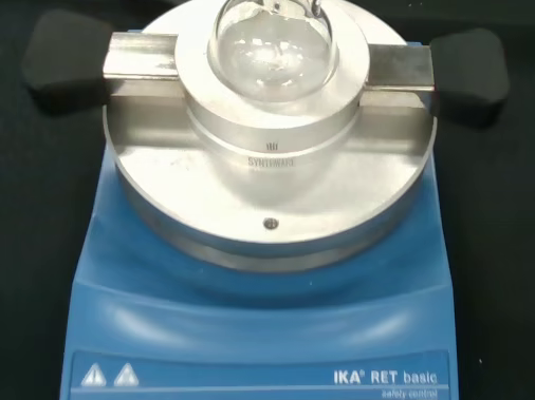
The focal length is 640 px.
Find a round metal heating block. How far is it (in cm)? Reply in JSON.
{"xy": [252, 186], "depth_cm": 26.2}
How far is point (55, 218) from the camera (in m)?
0.346
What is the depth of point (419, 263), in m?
0.286
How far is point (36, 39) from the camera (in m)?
0.260
